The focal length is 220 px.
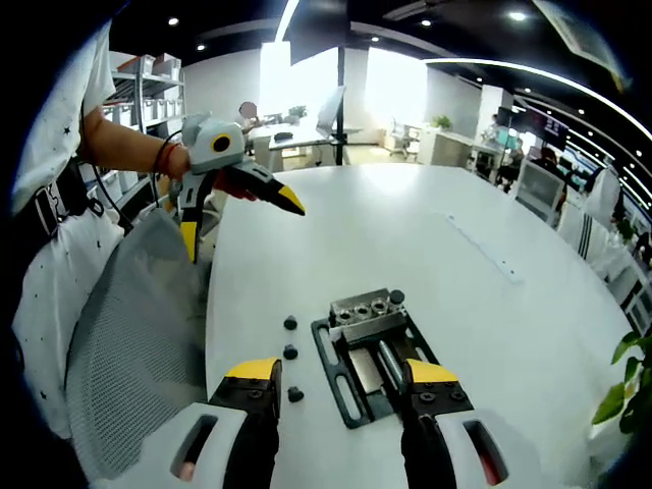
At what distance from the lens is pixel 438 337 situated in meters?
0.27

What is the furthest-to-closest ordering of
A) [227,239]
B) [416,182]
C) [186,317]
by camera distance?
[416,182] → [227,239] → [186,317]

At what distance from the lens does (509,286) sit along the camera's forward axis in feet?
1.11

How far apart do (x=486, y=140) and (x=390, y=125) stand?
6.831 feet

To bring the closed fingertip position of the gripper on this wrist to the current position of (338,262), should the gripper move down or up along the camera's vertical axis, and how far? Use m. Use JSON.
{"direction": "up", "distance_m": 0.056}

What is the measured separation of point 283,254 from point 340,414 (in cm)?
29.3

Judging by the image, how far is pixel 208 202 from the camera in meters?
1.10

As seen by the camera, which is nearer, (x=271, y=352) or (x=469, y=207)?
(x=271, y=352)

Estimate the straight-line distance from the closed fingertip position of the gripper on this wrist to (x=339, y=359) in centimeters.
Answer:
13.5

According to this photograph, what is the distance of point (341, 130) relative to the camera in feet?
2.95

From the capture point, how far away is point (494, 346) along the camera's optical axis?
24.7cm

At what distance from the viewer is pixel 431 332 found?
0.28 m

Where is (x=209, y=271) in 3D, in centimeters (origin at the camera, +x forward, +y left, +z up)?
(37.2, 24.9, -2.4)

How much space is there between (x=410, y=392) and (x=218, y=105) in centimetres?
472.6

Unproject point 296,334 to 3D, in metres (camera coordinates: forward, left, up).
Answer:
(0.275, 0.053, -0.101)

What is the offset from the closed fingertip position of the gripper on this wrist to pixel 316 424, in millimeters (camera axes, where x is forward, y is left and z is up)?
(60, 26, -118)

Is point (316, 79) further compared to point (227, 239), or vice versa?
point (316, 79)

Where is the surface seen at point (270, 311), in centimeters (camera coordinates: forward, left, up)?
(30.2, 9.7, -7.7)

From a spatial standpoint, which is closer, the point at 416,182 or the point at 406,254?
the point at 406,254

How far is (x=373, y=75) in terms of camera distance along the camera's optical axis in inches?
131.88

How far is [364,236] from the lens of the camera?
0.45 m

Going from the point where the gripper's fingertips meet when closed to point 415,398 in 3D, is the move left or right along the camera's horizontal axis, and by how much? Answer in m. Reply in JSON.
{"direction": "right", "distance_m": 0.026}

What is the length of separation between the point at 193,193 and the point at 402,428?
37.2 centimetres

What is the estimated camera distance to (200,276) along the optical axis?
0.35 m

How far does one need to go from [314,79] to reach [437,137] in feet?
8.46

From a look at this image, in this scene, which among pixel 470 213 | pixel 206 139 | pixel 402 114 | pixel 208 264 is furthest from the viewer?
pixel 402 114

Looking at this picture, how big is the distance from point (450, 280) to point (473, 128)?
641.5 centimetres
